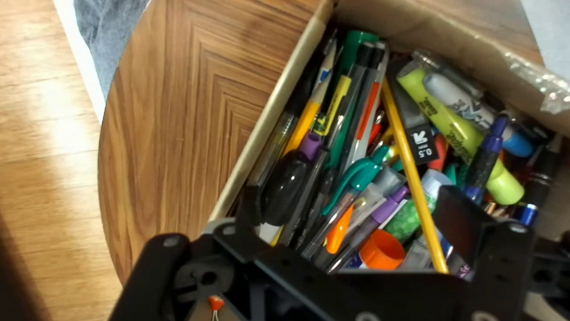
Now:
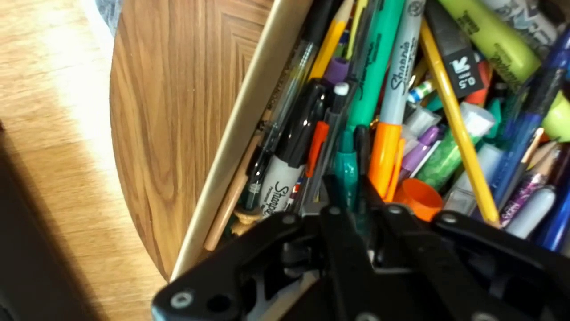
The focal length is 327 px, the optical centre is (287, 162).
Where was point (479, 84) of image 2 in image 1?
[435, 155]
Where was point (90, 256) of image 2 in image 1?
[49, 278]
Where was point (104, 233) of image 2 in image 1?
[67, 254]
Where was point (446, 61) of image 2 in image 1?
[408, 133]
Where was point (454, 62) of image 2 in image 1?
[414, 134]
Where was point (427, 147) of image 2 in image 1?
[396, 204]
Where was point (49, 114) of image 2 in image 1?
[16, 128]
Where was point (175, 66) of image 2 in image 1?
[166, 117]
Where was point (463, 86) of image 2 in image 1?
[422, 155]
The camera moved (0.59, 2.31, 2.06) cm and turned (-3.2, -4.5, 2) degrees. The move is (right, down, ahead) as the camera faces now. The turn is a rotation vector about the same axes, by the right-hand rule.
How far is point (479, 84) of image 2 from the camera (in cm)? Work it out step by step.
In image 1: (435, 155)
Lens distortion: small
With the camera's turn undone = (435, 155) rotated by (3.2, 4.5, -2) degrees = (467, 130)
Disparity in y = 130 - 84 = 46 px
Pixels from centre = 130 - 162 = -32 px
Depth = (focal length * move down - pixels from centre * move ahead) / disparity = (327 * 2.31 - (-32) * 2.06) / 46 = (755.37 - (-65.92)) / 46 = 821.29 / 46 = 17.9 cm
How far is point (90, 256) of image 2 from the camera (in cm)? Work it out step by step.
In image 1: (49, 278)
Lens distortion: small
With the camera's turn undone = (49, 278) rotated by (3.2, 4.5, -2) degrees = (94, 260)
Disparity in x = 94 - 90 = 4 px, too small to triangulate
Depth by eye ~ 160.1 cm
